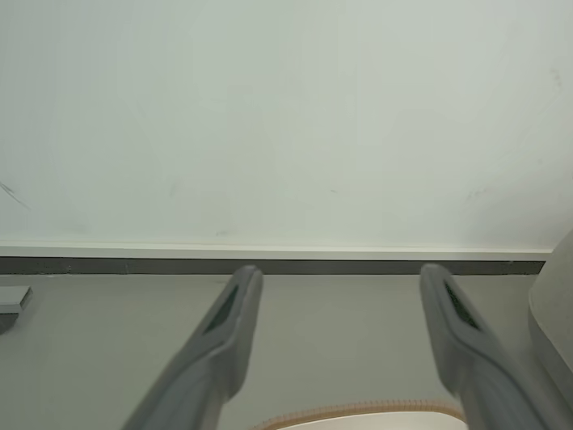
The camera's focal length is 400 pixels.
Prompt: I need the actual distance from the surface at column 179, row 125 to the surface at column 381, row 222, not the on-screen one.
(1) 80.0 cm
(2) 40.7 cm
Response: (2)

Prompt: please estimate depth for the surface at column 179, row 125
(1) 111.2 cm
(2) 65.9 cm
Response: (2)

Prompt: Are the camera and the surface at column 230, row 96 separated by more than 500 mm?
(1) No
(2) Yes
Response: (2)

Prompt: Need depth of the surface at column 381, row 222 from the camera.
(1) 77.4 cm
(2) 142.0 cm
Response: (1)

